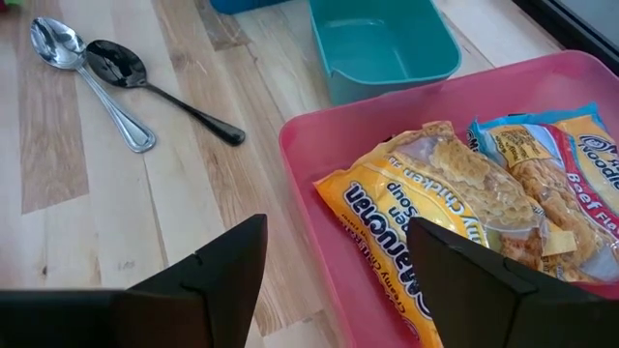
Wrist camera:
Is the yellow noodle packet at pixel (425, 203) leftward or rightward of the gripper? Right, I think.
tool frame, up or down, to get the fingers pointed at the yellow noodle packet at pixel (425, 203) The gripper should go down.
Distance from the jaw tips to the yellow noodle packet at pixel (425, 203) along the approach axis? Estimated 0.087 meters.
